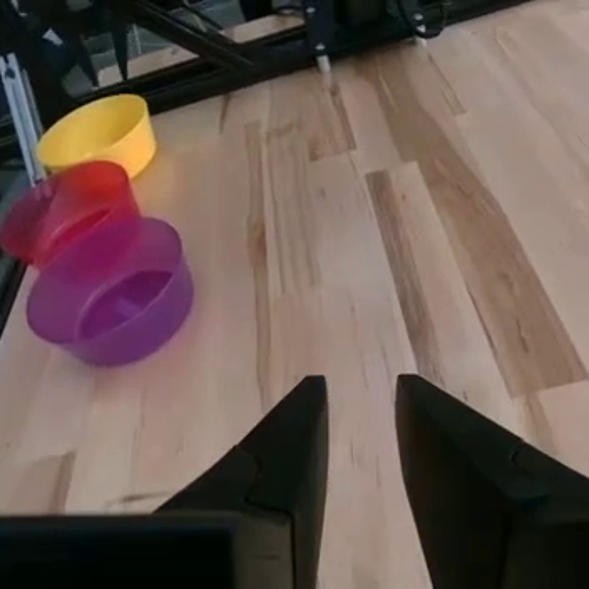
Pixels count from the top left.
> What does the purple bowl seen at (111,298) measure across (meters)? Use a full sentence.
The physical width of the purple bowl seen at (111,298) comes out to 0.12 meters.
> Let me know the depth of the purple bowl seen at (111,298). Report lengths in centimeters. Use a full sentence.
In this image, the depth of the purple bowl seen at (111,298) is roughly 44 centimeters.
